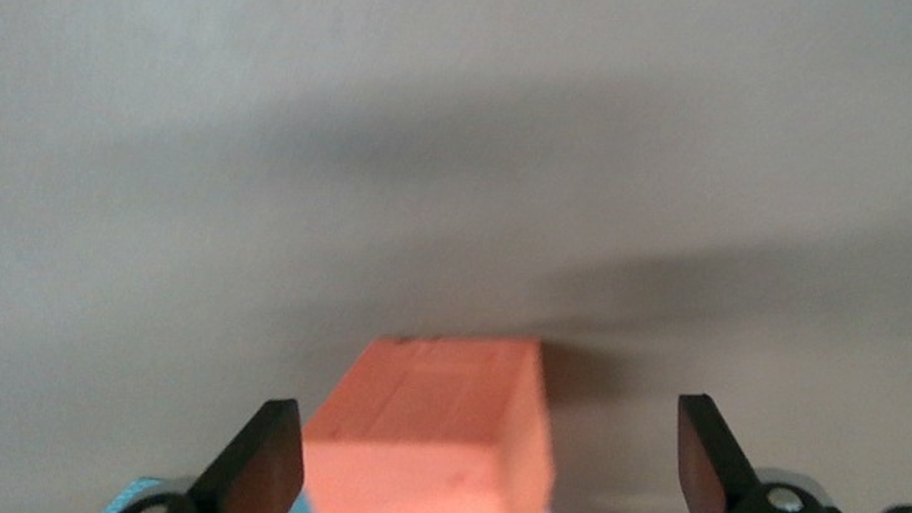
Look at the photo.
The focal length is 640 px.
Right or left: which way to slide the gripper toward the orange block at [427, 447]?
Left
